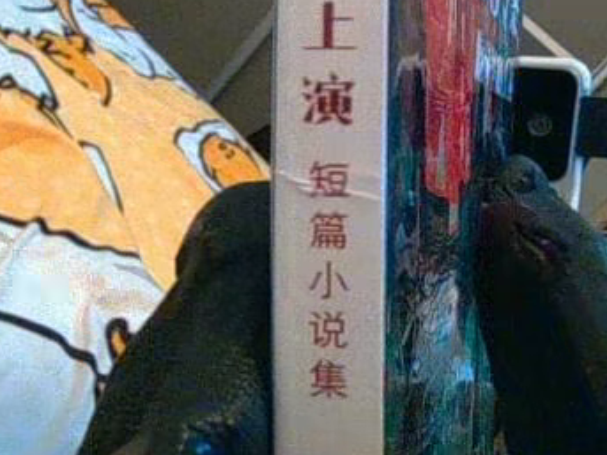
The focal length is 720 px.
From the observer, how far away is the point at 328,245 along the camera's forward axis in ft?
0.207

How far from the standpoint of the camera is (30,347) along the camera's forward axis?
0.382 metres

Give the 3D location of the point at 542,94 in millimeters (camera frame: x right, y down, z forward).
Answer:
(82, -45, 243)

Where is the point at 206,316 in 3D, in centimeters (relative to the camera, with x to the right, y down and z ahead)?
(-0.9, 0.8, 7.0)

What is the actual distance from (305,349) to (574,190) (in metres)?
0.211

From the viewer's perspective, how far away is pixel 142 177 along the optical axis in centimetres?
69.1

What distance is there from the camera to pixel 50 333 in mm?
393

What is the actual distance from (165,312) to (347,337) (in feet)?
0.066

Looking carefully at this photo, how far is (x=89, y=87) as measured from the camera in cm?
75.8

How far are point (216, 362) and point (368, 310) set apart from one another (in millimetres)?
14

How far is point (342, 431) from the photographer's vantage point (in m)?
0.064

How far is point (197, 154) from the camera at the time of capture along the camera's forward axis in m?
0.820

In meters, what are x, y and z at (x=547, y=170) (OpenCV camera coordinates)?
(0.085, -0.019, 0.248)

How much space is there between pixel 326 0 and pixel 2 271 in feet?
1.246

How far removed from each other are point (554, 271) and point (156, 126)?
2.504 ft

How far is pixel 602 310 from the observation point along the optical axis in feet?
0.224

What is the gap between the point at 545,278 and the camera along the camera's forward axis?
2.90 inches

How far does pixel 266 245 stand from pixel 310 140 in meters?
0.018
